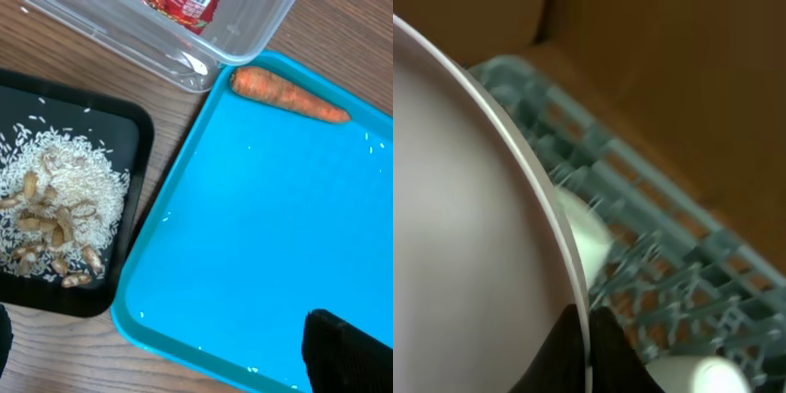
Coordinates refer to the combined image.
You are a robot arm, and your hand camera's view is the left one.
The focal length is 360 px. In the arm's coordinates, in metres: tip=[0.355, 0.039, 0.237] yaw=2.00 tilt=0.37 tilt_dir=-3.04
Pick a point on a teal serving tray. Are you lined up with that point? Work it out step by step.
Teal serving tray: pixel (332, 251)
Where the gripper would land: (126, 206)
Offset right in the picture ≈ 0.210 m
Offset up in the picture ≈ -0.049 m
Picture right, in the arm's axes = (cos(yaw), sin(yaw)) = (cos(2.00), sin(2.00)) = (-0.416, 0.909)
Picture up, in the arm's axes = (-sin(yaw), cos(yaw)) = (-0.909, -0.416)
Move = offset right × picture right + offset up × picture up = 0.210 × (-0.416, 0.909) + (-0.049) × (-0.909, -0.416) = (-0.043, 0.211) m
Target = tip + move = (0.355, 0.039) + (-0.043, 0.211) = (0.312, 0.250) m
Distance to move = √((-0.043)² + 0.211²) = 0.215 m
Lined up (within 0.02 m)? 0.215 ≥ 0.02, so no
